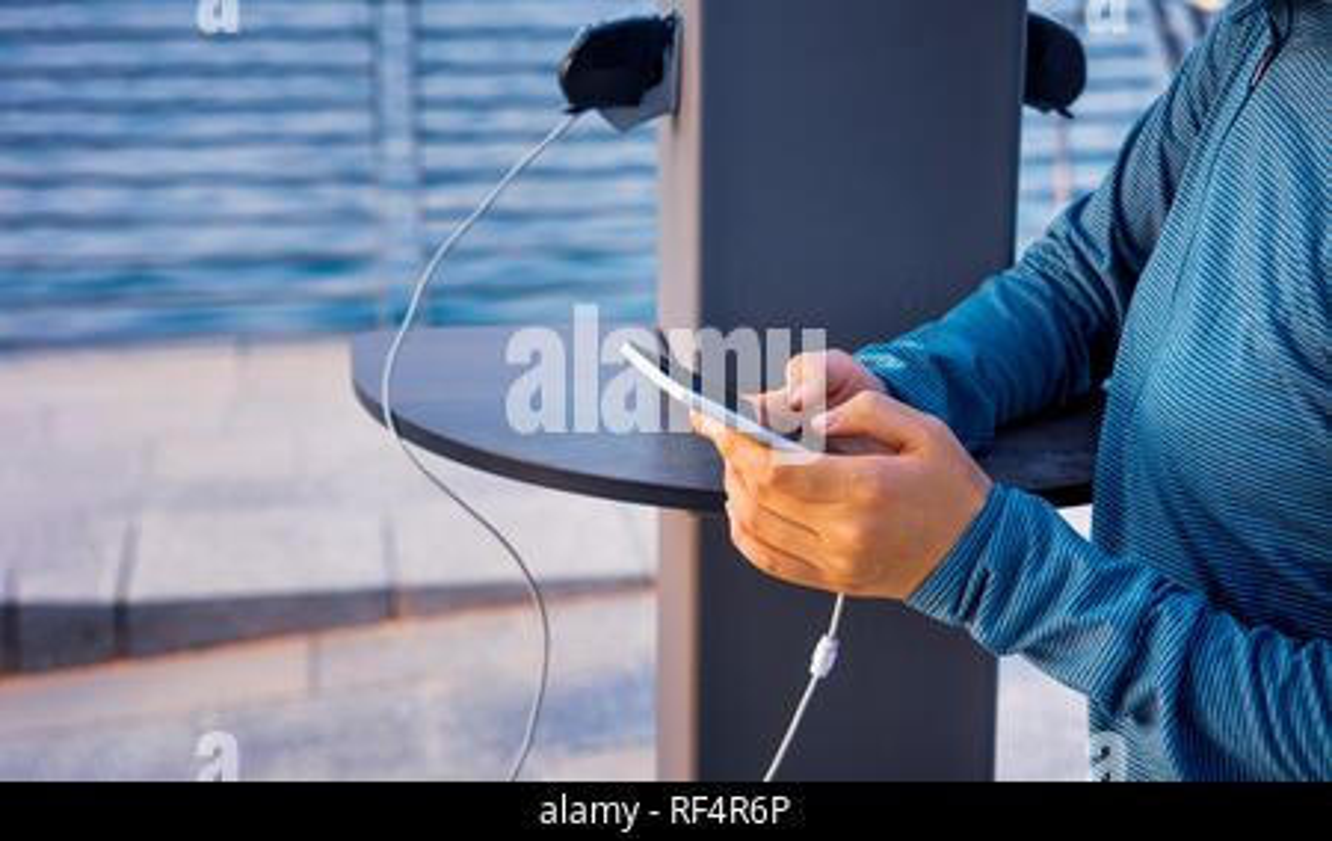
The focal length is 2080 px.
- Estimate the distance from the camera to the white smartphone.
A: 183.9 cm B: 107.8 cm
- B: 107.8 cm
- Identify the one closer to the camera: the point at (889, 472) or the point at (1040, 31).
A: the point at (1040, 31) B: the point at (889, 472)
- B: the point at (889, 472)
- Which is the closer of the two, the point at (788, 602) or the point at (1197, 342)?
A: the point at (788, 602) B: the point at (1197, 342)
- B: the point at (1197, 342)
